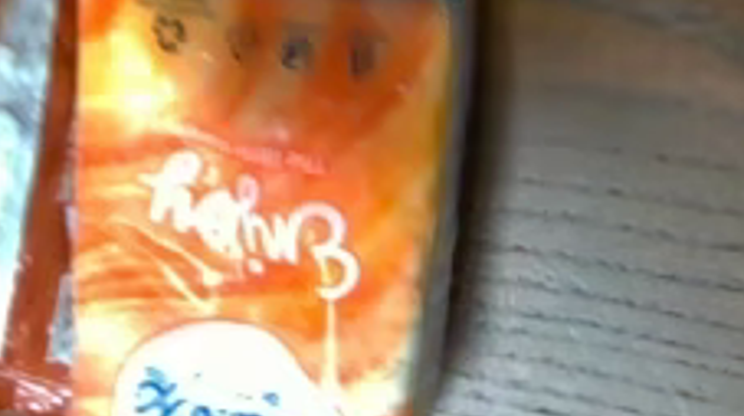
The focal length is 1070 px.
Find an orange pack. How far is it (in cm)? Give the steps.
Location: (263, 240)
Edge pixels: (72, 206), (447, 252)
Size in the image = √((447 - 72)² + (252 - 206)²) = 378 px
True size ≈ 5.3 cm
Depth = focal length · true size / size in the image = 1070 · 5.3 / 378 = 15.0 cm
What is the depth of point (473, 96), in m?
0.157
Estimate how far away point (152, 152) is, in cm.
14.1
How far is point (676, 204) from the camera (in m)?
0.150
